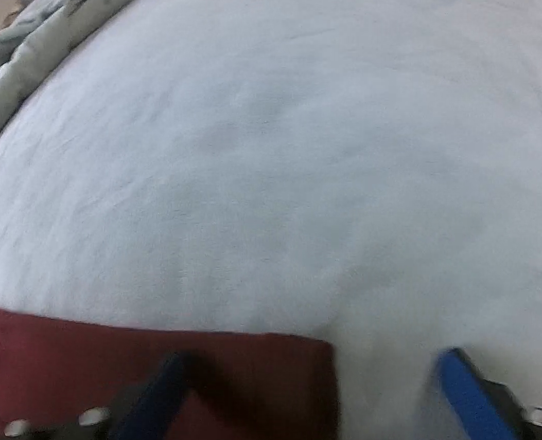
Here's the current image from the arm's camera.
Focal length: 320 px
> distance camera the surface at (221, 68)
258 mm.
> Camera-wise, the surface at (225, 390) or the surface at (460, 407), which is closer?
The surface at (460, 407).
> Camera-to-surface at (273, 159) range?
178 mm.
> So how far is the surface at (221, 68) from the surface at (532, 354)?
296 mm.
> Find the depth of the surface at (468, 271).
113 mm.
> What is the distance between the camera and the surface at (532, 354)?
85 mm.
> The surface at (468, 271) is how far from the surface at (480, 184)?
49 mm.
